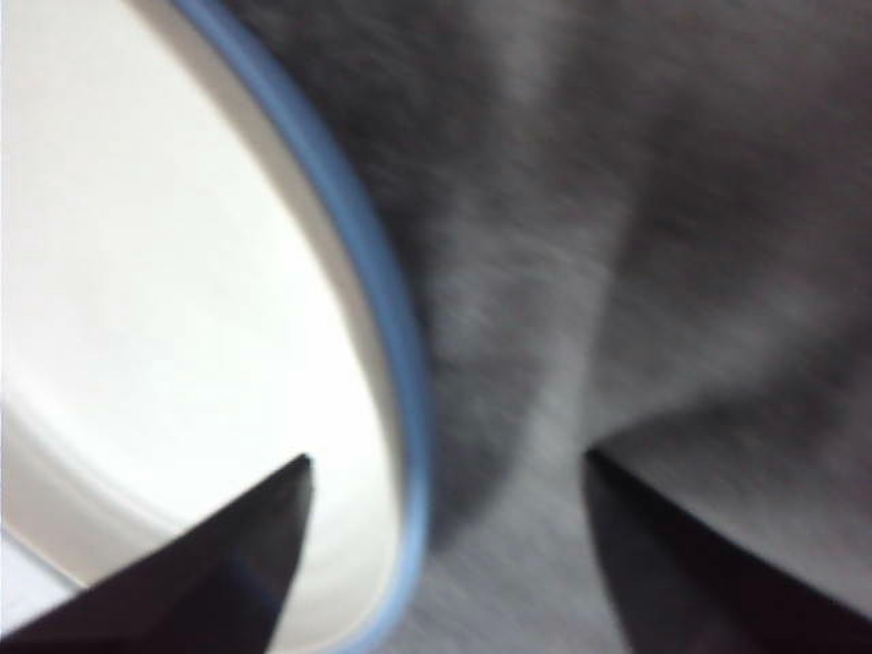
To line up with the white plate located at x=164, y=271, the gripper must shift left.
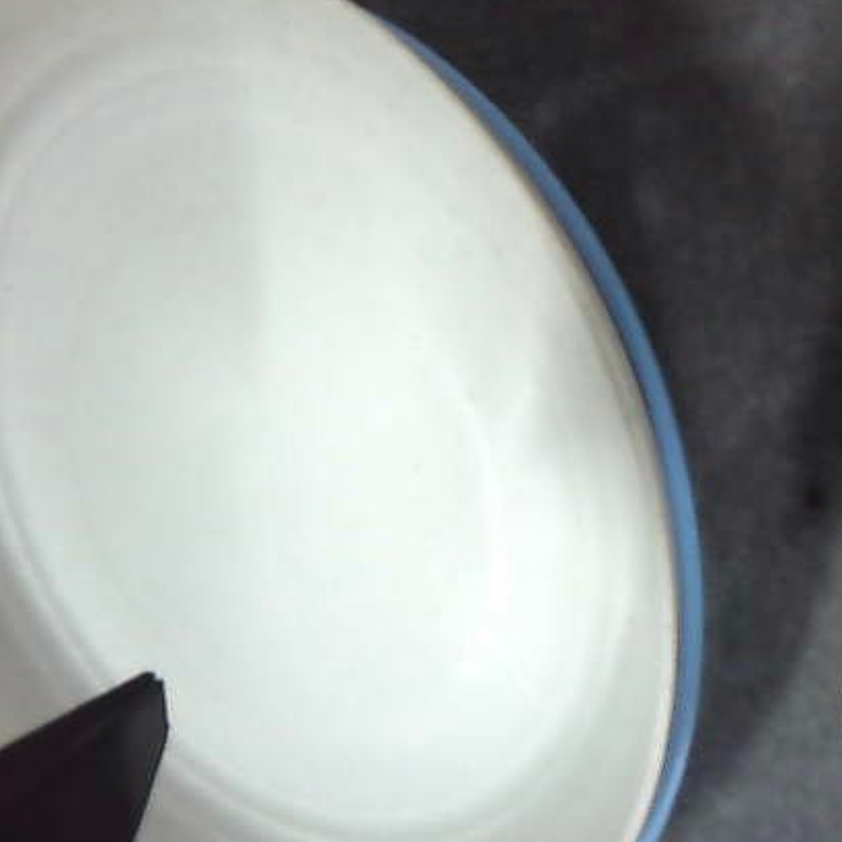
To line up with the thin blue crescent located at x=689, y=573, the gripper must shift right.
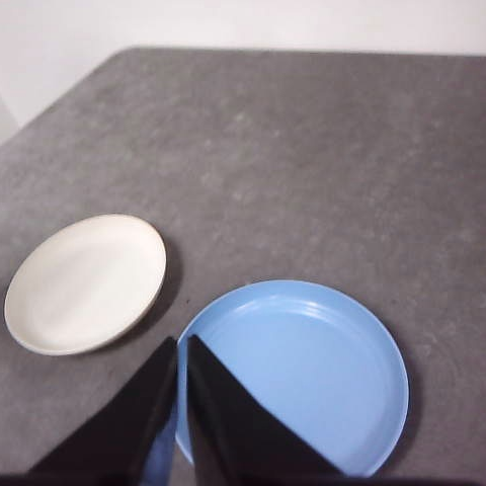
To line up with the blue plate located at x=299, y=375, the gripper must shift right.
